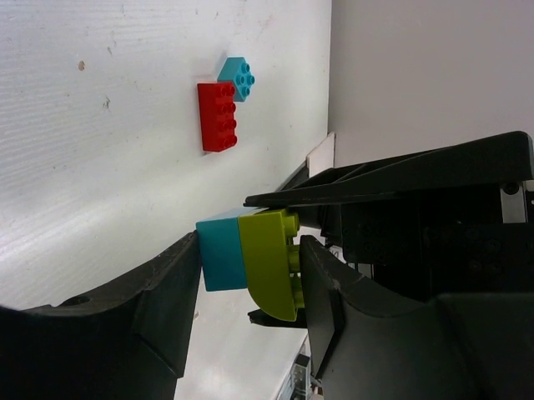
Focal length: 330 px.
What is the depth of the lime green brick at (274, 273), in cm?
14.5
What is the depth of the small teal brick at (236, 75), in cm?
33.0
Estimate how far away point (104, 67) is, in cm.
21.1
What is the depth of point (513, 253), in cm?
14.8
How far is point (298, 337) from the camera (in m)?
0.778
